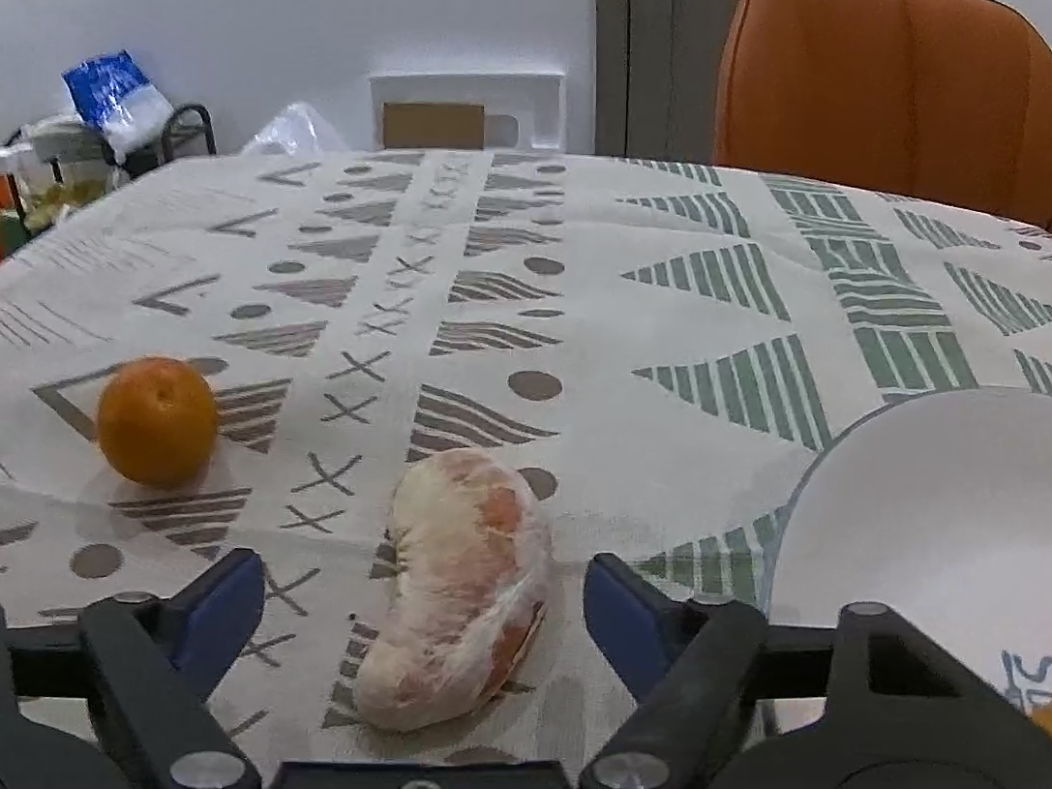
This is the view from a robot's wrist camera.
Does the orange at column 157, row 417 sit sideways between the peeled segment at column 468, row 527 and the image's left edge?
yes
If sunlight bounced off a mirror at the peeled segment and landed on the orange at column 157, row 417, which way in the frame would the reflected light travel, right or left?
left
